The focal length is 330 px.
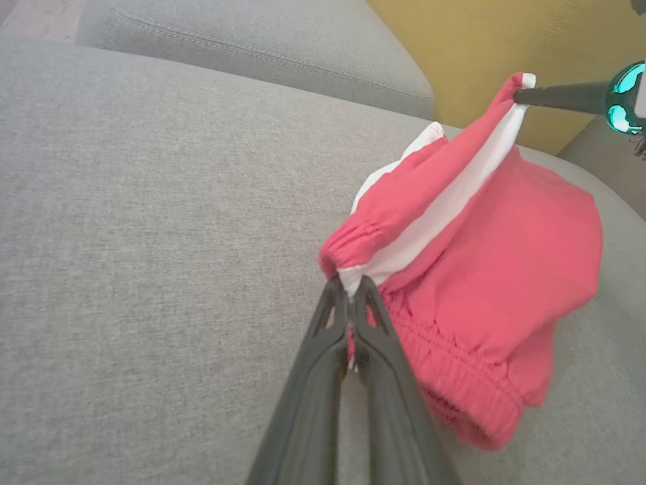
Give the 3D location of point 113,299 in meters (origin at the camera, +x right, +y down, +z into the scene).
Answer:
(-0.086, 0.023, 0.138)

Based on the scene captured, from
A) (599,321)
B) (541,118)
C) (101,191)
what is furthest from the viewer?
(541,118)

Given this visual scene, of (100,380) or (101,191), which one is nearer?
(100,380)

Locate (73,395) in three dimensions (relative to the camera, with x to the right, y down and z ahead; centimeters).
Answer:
(-8.6, 5.3, 11.4)

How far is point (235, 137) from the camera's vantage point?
0.234 metres

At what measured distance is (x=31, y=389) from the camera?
11.2cm

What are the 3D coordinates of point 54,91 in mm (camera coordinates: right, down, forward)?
(-164, -93, 210)

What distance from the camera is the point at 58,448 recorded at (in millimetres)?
104

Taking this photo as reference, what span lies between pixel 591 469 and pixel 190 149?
0.997 feet

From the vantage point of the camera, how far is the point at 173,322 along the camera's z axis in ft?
0.459

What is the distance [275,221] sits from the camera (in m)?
0.193

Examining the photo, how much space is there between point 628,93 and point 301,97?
258mm

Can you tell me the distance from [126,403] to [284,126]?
0.702 ft

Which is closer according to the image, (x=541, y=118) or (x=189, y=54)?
(x=189, y=54)

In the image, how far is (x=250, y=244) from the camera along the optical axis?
178 mm

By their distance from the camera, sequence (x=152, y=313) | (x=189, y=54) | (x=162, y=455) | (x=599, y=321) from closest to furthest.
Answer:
(x=162, y=455), (x=152, y=313), (x=599, y=321), (x=189, y=54)

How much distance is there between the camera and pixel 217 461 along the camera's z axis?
11.6 centimetres

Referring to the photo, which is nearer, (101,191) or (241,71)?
(101,191)

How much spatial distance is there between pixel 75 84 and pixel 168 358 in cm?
19.9

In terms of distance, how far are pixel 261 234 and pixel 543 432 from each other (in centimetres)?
19.3

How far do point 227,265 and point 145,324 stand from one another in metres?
0.044

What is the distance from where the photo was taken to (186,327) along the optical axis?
0.140 metres

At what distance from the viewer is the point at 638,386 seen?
21.8cm
